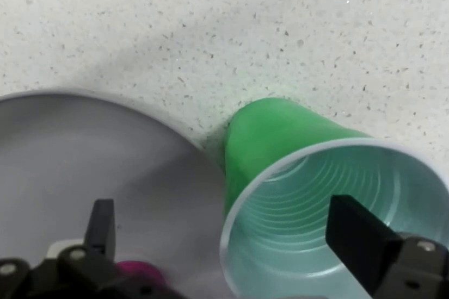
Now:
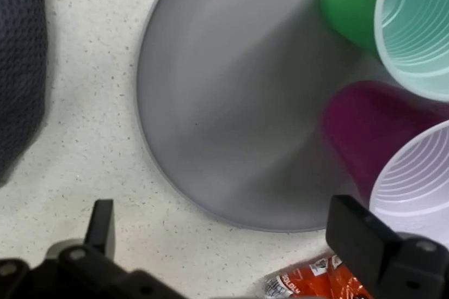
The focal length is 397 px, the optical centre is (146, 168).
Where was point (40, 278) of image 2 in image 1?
on the gripper
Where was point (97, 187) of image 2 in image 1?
out of view
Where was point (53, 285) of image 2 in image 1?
on the gripper
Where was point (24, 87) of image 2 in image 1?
out of view
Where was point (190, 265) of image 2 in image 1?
out of view
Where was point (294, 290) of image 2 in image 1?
out of view
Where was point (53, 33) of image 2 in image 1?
out of view
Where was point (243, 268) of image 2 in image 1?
out of view
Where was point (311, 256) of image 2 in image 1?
out of view
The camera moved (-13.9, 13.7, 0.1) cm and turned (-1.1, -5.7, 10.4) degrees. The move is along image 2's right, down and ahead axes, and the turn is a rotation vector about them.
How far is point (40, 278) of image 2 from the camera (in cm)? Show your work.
Same point in image 1: it moves with the camera, so can't triangulate
Depth by eye ≈ 11.2 cm
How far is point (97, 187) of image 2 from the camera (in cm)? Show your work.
Same point in image 1: out of view, so can't triangulate
Depth by eye ≈ 36.9 cm
